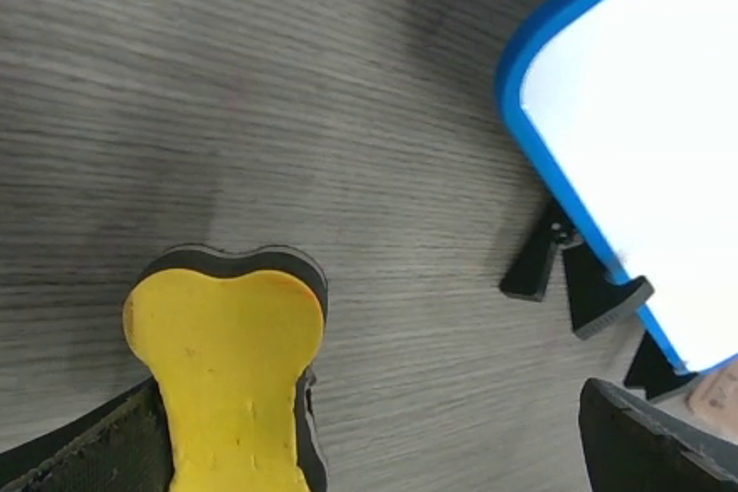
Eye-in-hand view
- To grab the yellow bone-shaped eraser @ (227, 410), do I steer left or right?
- left
